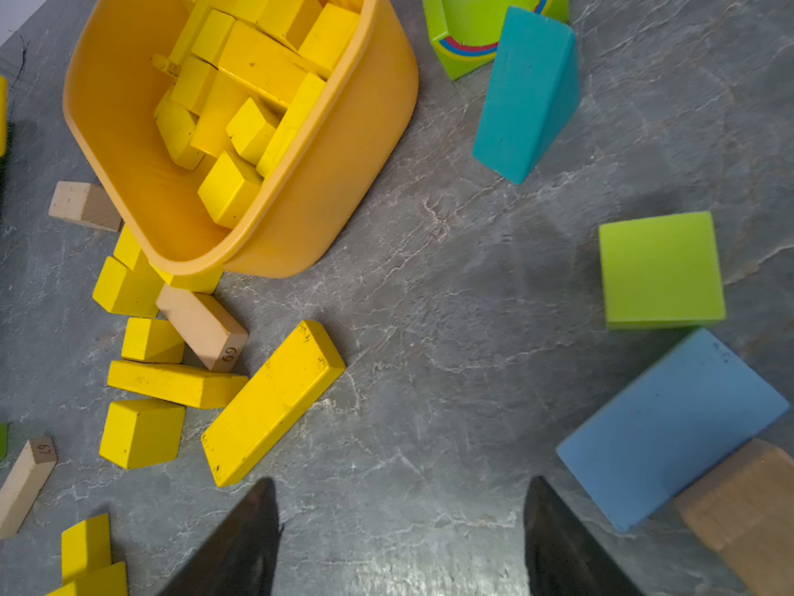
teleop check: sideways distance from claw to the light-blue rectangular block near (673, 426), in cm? right 8.5 cm
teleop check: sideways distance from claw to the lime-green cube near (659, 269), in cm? right 7.8 cm
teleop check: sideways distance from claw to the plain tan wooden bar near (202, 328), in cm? left 11.7 cm
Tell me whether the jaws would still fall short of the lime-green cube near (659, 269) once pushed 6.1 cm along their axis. no
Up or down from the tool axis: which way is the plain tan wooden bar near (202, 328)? down
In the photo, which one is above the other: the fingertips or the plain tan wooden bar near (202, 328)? the plain tan wooden bar near (202, 328)
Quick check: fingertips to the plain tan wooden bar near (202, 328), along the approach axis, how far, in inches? 5.2 in
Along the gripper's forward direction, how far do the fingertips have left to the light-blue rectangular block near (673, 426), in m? 0.027 m
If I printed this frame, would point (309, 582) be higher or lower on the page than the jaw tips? lower
